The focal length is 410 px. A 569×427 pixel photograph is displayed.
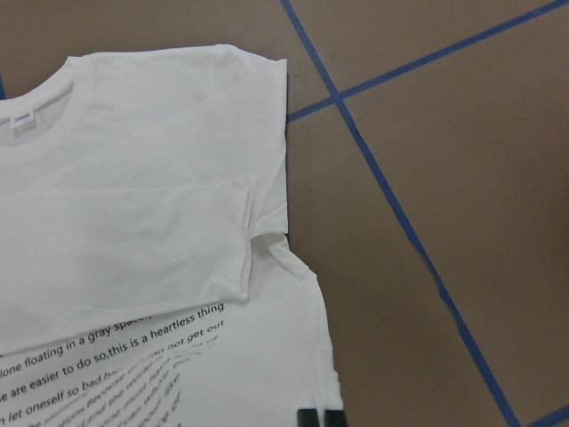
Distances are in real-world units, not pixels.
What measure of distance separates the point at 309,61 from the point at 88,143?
29.5 cm

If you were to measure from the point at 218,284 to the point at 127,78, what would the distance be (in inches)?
11.80

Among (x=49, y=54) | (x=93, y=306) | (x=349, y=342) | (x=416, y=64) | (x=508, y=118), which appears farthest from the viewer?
(x=49, y=54)

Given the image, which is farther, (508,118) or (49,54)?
(49,54)

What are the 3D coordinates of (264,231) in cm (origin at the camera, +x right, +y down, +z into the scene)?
(-2.3, 2.2, 45.3)

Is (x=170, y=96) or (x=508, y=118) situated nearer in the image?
(x=508, y=118)

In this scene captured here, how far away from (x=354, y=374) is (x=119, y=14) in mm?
553

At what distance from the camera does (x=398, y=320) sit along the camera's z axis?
0.416 metres

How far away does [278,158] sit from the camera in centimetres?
47.7

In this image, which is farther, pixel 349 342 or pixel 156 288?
pixel 156 288

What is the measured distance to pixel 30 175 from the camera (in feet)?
1.634

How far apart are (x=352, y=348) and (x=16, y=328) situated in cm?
35.7

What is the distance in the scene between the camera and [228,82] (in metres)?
0.521

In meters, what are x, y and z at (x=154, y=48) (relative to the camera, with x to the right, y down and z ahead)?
(-0.175, -0.219, 0.549)

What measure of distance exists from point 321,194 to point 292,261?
85mm

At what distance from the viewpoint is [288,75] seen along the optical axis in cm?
52.1

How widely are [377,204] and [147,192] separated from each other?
0.870 feet

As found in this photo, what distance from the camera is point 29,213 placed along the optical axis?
1.578 ft

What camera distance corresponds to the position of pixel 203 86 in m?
0.522

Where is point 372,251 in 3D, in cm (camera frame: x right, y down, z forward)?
(9.4, 4.2, 44.0)

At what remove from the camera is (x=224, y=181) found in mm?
476

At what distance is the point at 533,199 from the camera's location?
445 mm

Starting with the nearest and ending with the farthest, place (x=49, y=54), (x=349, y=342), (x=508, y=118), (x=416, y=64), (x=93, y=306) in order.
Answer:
1. (x=349, y=342)
2. (x=93, y=306)
3. (x=508, y=118)
4. (x=416, y=64)
5. (x=49, y=54)
